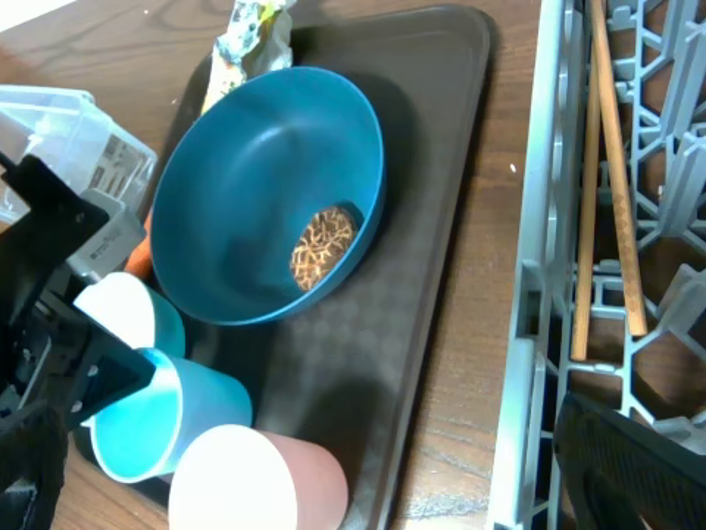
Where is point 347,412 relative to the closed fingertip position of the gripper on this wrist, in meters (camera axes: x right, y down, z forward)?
(0.004, 0.061, 0.215)

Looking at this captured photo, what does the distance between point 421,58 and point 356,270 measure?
17.5 centimetres

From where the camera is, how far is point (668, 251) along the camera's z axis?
0.849 feet

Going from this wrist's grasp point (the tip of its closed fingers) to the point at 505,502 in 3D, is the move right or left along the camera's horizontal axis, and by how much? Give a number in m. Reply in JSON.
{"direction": "right", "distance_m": 0.061}

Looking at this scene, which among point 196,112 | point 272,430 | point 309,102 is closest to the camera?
point 272,430

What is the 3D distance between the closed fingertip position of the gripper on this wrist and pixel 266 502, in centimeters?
15.4

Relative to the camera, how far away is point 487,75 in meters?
0.346

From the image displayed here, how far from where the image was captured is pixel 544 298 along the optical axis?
0.682 feet

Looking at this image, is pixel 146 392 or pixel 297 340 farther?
pixel 297 340

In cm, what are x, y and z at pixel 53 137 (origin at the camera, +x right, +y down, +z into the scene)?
(-38.5, -16.4, 58.1)

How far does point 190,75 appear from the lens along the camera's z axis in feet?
1.649

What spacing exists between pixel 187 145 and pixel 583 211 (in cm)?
29.8

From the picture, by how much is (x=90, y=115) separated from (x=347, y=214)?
0.252 m

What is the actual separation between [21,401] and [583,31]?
1.155 feet

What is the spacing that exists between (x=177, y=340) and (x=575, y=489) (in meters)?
0.328

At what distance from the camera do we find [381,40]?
397 mm

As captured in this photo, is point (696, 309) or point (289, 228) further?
point (289, 228)

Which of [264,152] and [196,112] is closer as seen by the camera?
[264,152]

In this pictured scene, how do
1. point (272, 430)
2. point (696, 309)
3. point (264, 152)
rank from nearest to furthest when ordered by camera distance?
point (696, 309)
point (272, 430)
point (264, 152)

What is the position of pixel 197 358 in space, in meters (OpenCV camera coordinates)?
(-0.125, 0.075, 0.374)

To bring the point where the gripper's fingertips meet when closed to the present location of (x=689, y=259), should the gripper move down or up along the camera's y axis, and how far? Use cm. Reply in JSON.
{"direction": "up", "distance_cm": 3.7}

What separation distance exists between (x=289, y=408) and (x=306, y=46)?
316mm

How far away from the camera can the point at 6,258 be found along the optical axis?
216mm

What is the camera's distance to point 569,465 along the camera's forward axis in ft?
0.295

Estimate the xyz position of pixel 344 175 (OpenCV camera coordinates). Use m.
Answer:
(-0.007, -0.067, 0.363)

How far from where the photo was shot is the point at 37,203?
0.228 metres

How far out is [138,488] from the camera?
1.168ft
